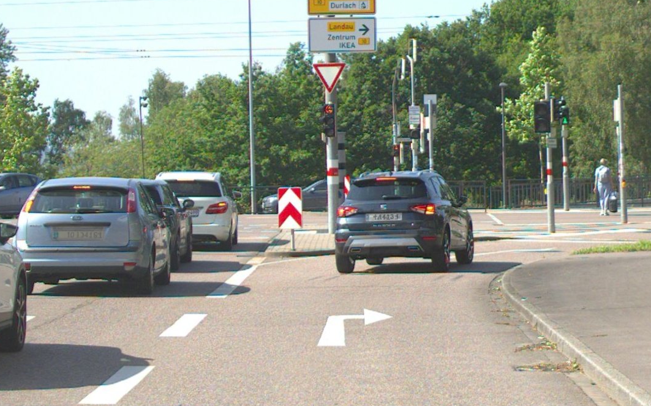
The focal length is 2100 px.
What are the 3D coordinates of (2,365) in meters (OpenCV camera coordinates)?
(-2.57, 1.29, 16.76)

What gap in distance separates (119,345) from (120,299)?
6862 mm

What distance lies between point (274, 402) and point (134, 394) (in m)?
1.04

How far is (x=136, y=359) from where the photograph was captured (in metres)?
17.3

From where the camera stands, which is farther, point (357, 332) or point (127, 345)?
point (357, 332)

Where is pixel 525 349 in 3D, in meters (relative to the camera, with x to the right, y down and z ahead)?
(1.74, 1.27, 18.22)

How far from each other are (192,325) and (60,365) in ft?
14.2

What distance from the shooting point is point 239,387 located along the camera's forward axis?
49.4ft

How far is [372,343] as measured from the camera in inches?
744

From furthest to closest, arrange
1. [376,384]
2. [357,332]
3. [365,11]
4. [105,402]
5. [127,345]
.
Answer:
1. [365,11]
2. [357,332]
3. [127,345]
4. [376,384]
5. [105,402]

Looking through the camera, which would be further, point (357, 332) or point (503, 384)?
point (357, 332)

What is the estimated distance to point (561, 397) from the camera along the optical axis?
14431mm

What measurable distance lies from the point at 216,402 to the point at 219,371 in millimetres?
2013

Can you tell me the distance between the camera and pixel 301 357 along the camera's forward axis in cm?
1750

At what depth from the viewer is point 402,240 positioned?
102ft

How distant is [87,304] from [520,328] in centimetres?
592

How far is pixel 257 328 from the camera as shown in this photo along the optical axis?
2039 centimetres

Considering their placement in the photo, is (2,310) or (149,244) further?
(149,244)

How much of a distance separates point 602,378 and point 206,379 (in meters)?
2.99

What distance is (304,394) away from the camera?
1456 centimetres

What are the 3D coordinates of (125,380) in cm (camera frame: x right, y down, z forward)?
(-147, 129, 1547)

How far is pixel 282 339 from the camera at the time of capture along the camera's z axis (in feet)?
63.6

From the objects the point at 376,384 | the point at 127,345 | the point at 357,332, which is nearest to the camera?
the point at 376,384
